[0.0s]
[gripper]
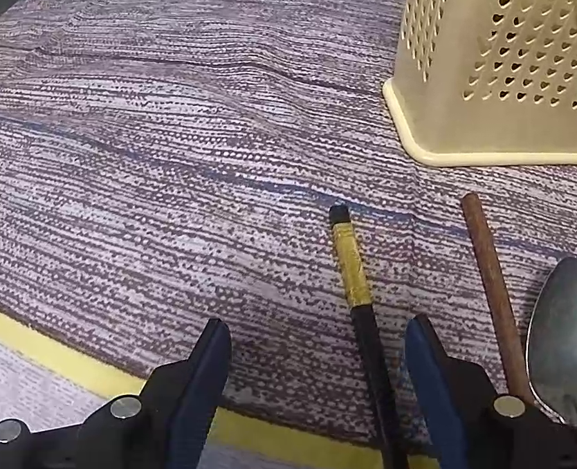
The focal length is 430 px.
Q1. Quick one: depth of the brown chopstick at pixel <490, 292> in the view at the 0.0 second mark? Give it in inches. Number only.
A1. 5.5

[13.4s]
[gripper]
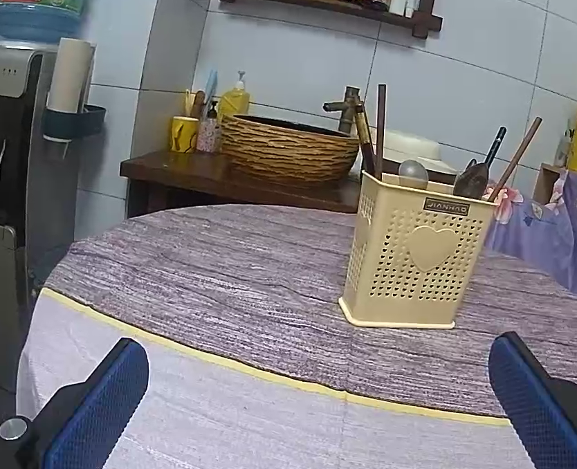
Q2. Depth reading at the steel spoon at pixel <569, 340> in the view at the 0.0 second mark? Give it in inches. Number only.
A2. 4.4

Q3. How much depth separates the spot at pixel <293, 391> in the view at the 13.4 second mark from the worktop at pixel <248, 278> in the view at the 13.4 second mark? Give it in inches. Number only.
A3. 7.1

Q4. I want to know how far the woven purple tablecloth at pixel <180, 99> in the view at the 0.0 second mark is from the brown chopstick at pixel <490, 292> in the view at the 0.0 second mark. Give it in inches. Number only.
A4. 6.4

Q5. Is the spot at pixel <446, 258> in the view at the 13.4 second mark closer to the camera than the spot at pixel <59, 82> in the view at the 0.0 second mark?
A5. no

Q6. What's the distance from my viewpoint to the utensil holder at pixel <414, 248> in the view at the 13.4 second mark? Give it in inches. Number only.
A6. 16.4

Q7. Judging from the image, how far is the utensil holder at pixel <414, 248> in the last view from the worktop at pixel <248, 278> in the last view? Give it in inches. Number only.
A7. 7.8

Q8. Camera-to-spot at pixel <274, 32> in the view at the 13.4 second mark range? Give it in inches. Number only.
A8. 51.7

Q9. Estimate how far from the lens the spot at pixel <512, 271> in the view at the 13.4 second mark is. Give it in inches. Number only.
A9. 26.7

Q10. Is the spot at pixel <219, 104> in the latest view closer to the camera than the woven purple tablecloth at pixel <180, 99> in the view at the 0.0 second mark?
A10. no

